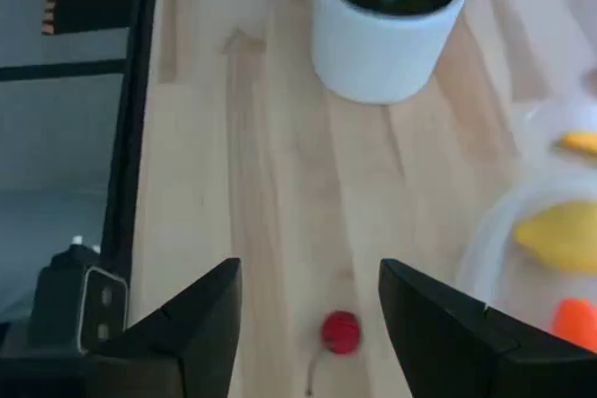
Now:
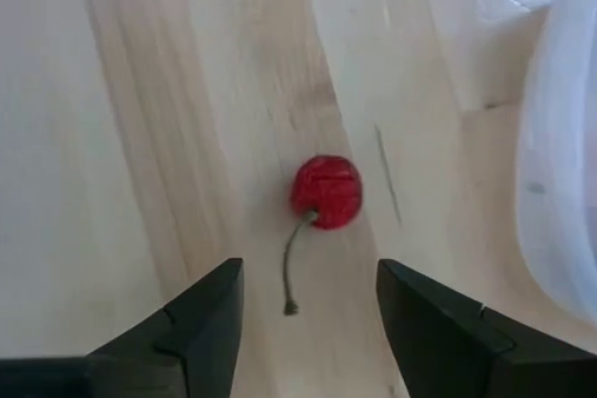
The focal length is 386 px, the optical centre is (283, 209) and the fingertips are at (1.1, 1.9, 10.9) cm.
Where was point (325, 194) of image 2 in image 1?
[338, 333]
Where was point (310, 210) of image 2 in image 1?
[328, 340]
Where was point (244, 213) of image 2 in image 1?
[292, 335]
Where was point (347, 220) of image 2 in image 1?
[351, 350]
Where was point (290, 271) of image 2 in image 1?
[313, 374]
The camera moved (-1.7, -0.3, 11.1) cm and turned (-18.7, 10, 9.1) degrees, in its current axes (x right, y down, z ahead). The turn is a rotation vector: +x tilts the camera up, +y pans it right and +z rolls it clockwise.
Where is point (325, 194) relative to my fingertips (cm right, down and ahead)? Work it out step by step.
Same point in image 1: (338, 333)
Lens distortion: small
Without the rotation = (338, 333) rotated by (18.7, -10, -9.1) degrees = (277, 198)
Shift in x = 277 - 325 = -48 px
Pixels from centre = 277 - 283 = -6 px
Depth = (focal length * move right - pixels from centre * move ahead) / shift = (386 * (-1.7) - (-6) * 11.1) / (-48) = (-656.2 - (-66.6)) / (-48) = -589.6 / (-48) = 12.3 cm
Right of the camera = (x - centre x) * depth / focal length = (325 - 283) * 12.3 / 386 = 1.3 cm
Down from the camera = (y - centre y) * depth / focal length = (194 - 209) * 12.3 / 386 = -0.5 cm
Offset = (right, down, depth) - fingertips = (1.3, -0.5, 12.3) - (1.1, 1.9, 10.9) = (0.2, -2.4, 1.4) cm
Between the fingers? no
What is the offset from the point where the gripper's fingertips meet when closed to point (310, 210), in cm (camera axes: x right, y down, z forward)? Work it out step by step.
Same point in image 1: (328, 340)
Lens distortion: small
Without the rotation = (328, 340) rotated by (18.7, -10, -9.1) degrees = (269, 206)
Shift in x = 269 - 310 = -41 px
Pixels from centre = 269 - 283 = -14 px
Depth = (focal length * move right - pixels from centre * move ahead) / shift = (386 * (-1.7) - (-14) * 11.1) / (-41) = (-656.2 - (-155.4)) / (-41) = -500.8 / (-41) = 12.2 cm
Right of the camera = (x - centre x) * depth / focal length = (310 - 283) * 12.2 / 386 = 0.9 cm
Down from the camera = (y - centre y) * depth / focal length = (210 - 209) * 12.2 / 386 = 0.0 cm
Offset = (right, down, depth) - fingertips = (0.9, 0.0, 12.2) - (1.1, 1.9, 10.9) = (-0.2, -1.9, 1.3) cm
Between the fingers? no
